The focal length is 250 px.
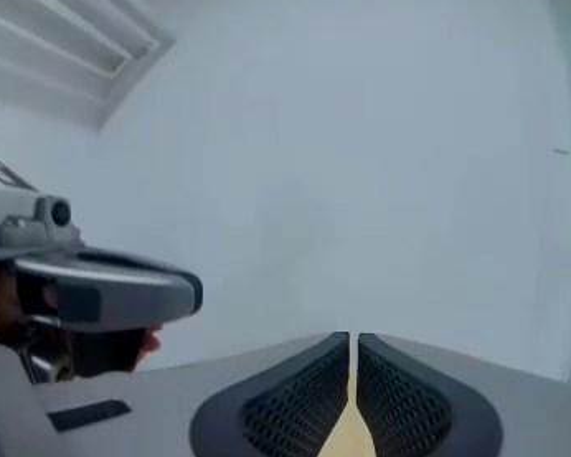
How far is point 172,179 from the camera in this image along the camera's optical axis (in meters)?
1.131

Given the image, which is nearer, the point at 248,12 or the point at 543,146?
the point at 543,146

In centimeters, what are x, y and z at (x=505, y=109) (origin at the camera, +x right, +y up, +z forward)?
(80.4, 46.5, 64.0)

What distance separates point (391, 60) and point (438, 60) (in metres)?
0.187

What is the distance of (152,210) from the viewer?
1.176 m

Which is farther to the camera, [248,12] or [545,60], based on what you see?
[248,12]

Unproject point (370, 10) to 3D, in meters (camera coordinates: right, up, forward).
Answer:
(0.298, 0.935, 0.808)

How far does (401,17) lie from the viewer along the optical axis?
2.506 ft

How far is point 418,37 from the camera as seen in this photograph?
29.37 inches

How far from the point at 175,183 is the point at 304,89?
26.92 inches

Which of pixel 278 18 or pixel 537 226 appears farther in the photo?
pixel 278 18

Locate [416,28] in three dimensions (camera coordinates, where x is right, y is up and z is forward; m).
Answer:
(0.479, 0.829, 0.746)

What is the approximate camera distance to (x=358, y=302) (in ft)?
2.815

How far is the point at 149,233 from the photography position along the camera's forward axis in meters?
1.187

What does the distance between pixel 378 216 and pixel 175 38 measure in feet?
4.534

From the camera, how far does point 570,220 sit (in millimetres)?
556

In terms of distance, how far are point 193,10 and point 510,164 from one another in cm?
172.2

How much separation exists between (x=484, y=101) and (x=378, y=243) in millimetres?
694

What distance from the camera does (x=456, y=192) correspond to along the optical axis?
729mm

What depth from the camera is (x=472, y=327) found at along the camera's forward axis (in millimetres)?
712

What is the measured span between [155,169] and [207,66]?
1.723 ft
